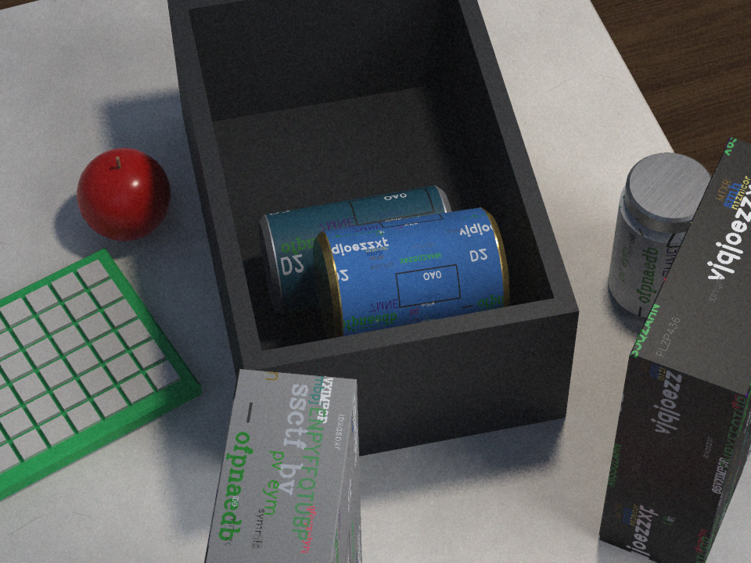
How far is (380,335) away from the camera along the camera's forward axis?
1.20 metres

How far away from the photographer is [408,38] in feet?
4.64

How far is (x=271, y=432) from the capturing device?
3.217ft

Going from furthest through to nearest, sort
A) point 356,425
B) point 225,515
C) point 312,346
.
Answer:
point 312,346
point 356,425
point 225,515

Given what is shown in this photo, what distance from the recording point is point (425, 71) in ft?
4.75

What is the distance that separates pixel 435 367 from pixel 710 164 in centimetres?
146.9

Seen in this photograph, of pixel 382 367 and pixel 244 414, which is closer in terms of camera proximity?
pixel 244 414

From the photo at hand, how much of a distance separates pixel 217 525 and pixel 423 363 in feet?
0.95

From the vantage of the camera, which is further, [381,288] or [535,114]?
[535,114]

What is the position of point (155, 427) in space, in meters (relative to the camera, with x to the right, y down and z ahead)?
(-0.140, 0.093, 1.300)

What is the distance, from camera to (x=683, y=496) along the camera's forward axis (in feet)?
3.83

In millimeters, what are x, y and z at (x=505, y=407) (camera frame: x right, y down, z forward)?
(81, 78, 1275)

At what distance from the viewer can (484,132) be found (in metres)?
1.34

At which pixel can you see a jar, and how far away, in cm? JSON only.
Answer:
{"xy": [652, 225], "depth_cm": 126.4}

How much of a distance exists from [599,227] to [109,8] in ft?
1.33

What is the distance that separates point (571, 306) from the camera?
1.21 m

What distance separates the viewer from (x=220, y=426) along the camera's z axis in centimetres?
130.0

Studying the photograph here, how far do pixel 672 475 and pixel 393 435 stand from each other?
197 mm
